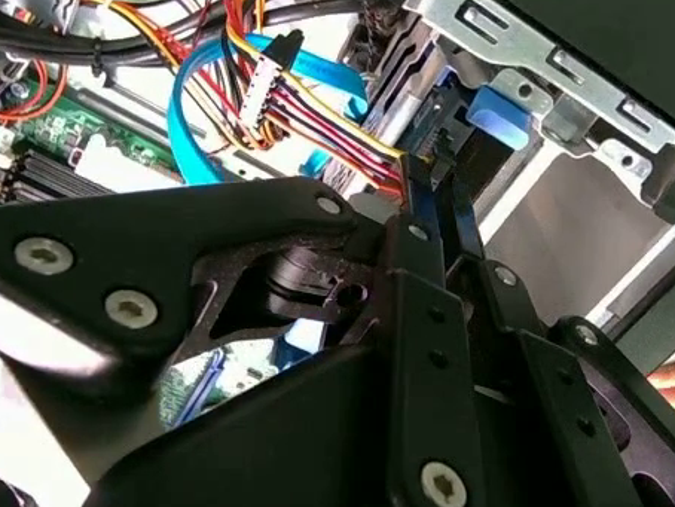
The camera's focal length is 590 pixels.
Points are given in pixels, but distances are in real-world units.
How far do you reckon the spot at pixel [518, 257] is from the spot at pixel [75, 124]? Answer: Roughly 9.2 in.
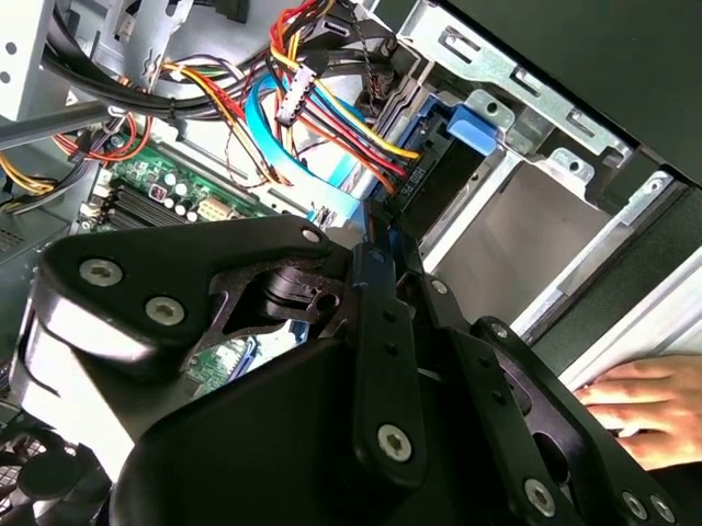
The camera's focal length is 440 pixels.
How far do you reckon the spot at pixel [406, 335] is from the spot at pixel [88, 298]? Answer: Roughly 2.3 in.
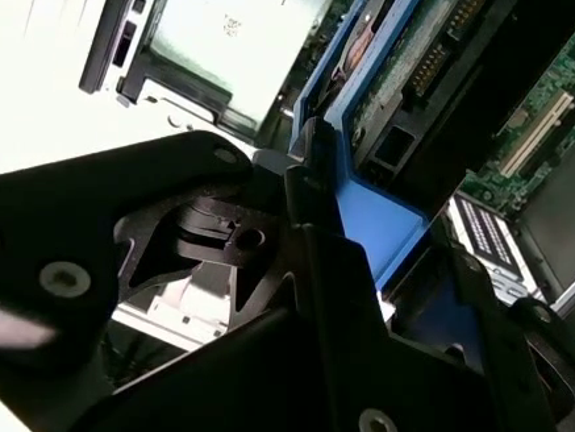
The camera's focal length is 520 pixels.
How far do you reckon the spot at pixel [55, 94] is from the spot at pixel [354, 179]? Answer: Roughly 17.1 in.
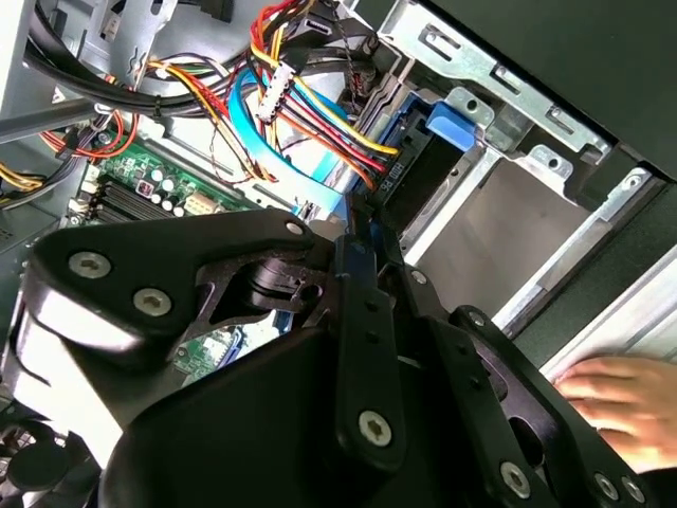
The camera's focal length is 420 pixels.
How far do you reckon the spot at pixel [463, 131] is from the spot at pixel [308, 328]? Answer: Roughly 3.4 in.
